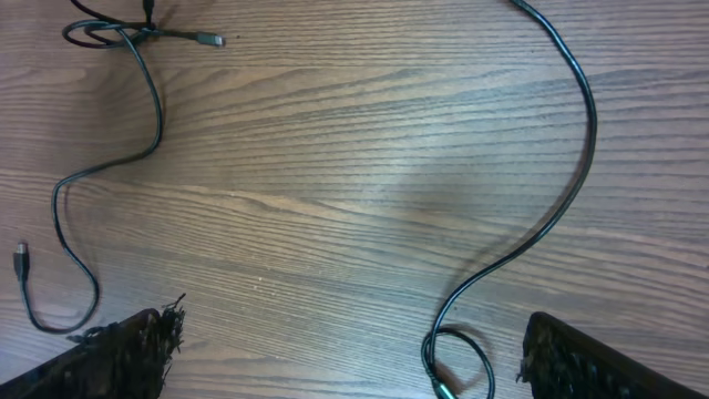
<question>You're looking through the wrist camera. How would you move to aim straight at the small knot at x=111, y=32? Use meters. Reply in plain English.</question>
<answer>Move 0.264 meters left and 0.074 meters up to align with the small knot at x=111, y=32.</answer>
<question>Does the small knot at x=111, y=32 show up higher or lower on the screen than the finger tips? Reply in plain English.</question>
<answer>In the image, the small knot at x=111, y=32 appears higher than the finger tips.</answer>
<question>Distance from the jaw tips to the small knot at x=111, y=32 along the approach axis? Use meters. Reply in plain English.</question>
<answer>0.353 meters ahead.</answer>
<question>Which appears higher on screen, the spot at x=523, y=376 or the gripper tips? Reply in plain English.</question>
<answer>The gripper tips are higher in the frame.</answer>
